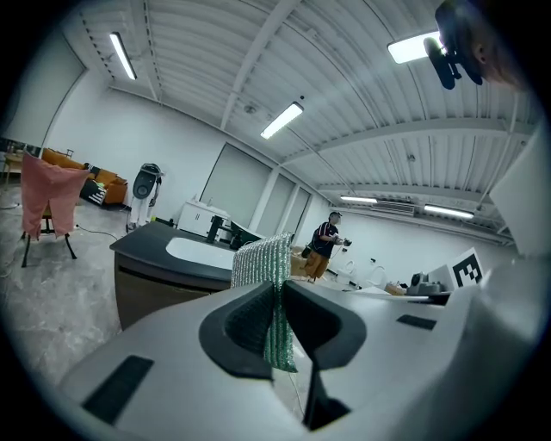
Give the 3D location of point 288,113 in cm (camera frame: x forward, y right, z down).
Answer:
(154.6, 17.9, -153.3)

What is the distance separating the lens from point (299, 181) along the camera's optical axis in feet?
14.10

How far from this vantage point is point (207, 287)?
437 mm

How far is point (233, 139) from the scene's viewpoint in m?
3.10

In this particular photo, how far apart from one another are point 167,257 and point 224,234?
3.00m

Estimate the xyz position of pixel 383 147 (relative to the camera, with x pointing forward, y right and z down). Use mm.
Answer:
(1688, 1847, -1253)

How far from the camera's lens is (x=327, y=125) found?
1.85m

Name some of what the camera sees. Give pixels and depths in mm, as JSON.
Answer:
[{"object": "scrubber", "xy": [263, 263], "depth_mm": 123}]

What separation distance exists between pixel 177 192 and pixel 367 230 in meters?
5.66

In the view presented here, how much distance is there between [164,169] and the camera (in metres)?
2.34

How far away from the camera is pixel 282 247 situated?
121mm

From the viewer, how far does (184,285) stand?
1.311 ft

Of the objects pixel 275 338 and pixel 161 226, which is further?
pixel 161 226

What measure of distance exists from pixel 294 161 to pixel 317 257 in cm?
241.6

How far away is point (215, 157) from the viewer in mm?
2961

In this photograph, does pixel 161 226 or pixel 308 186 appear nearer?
pixel 161 226

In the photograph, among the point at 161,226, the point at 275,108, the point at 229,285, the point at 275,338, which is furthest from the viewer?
the point at 275,108

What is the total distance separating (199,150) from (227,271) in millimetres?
3373
